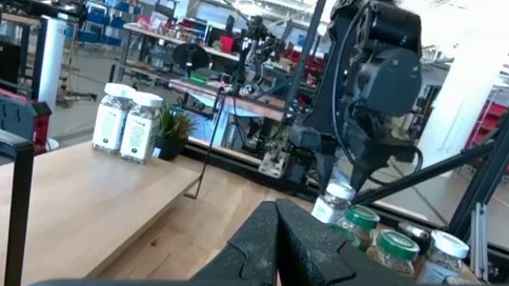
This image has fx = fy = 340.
To line the gripper up with the white-lidded jar @ (x=447, y=251), it should move 9.6 inches right and 7.8 inches down.
Ignoring sideways offset, the white-lidded jar @ (x=447, y=251) is ahead of the fingertips along the approach axis by 10.0 inches.
